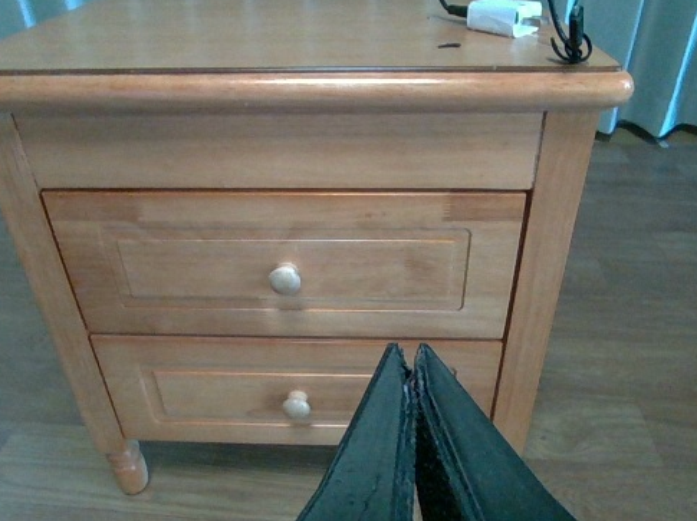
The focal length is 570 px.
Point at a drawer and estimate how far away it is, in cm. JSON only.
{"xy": [160, 261], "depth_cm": 46.8}
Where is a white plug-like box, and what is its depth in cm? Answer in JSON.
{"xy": [495, 15], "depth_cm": 44.1}
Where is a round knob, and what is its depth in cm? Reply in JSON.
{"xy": [283, 279], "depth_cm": 45.1}
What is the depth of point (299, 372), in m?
0.533
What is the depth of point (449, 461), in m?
0.071
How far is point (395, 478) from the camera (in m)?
0.067
